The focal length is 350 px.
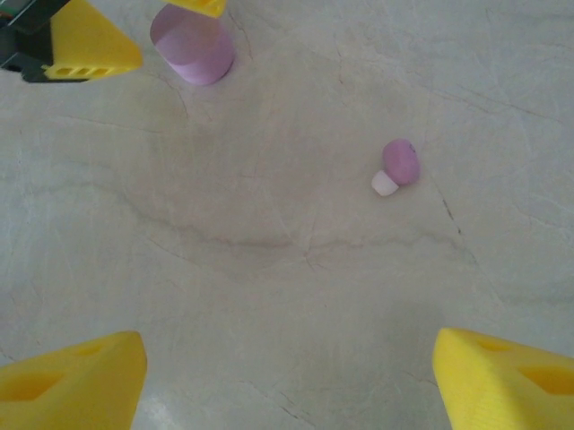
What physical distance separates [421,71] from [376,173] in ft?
0.205

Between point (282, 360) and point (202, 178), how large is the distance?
0.360ft

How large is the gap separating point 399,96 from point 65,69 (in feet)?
0.590

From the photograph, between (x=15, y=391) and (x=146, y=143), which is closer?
(x=15, y=391)

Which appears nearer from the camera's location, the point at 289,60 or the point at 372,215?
the point at 372,215

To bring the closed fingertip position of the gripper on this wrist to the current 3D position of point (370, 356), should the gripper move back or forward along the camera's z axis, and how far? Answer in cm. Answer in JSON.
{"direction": "forward", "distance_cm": 5.9}

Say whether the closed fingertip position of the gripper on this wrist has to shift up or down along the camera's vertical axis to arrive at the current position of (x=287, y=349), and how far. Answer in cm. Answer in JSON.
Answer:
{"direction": "down", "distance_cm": 2.7}

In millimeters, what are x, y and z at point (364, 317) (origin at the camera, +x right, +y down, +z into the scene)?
(37, 45, 157)

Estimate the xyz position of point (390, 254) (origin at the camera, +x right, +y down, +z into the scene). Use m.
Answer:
(0.049, 0.018, 0.161)

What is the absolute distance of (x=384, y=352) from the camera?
151mm

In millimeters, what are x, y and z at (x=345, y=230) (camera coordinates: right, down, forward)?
(31, 7, 171)

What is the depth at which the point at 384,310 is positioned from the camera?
0.155 m

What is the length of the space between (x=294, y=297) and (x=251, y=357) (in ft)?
0.116

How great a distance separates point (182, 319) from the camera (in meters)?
0.185

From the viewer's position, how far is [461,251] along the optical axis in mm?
152

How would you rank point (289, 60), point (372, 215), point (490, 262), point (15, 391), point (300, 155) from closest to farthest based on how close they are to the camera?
1. point (15, 391)
2. point (490, 262)
3. point (372, 215)
4. point (300, 155)
5. point (289, 60)

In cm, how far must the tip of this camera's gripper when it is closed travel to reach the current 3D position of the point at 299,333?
7.5

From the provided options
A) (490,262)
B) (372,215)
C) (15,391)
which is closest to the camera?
(15,391)

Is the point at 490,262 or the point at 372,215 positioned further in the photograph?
the point at 372,215

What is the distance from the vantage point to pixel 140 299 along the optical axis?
19.7 centimetres

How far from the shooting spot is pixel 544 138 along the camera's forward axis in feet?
0.507

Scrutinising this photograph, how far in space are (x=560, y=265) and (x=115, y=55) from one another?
0.245 m

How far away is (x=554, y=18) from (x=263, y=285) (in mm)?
191

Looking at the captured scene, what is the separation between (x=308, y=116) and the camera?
19.6 cm

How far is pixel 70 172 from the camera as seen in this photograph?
0.803 feet

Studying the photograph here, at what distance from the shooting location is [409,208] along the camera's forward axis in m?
0.165

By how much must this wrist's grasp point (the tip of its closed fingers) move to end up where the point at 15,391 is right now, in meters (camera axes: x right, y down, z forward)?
(-0.054, 0.000, -0.023)
